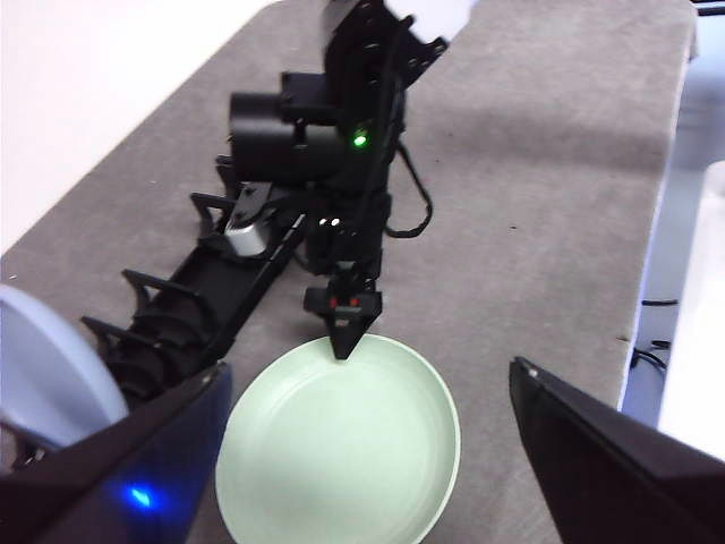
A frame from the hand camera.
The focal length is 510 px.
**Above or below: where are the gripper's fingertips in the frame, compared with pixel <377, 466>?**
above

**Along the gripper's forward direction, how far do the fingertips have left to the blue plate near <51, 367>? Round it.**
about 0.27 metres

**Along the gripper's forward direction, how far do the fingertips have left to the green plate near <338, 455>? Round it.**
about 0.23 metres

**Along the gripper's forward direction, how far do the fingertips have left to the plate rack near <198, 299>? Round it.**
about 0.33 metres

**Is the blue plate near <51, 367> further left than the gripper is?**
yes

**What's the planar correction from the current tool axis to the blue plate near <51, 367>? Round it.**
0.27 metres to the left, 0.16 metres down

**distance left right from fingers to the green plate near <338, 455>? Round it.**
0.03 metres to the left

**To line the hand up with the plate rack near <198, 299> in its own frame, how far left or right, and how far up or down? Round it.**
0.16 metres to the left, 0.12 metres down

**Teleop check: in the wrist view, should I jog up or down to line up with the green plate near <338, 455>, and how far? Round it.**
0.22 metres down

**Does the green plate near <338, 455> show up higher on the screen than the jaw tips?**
no

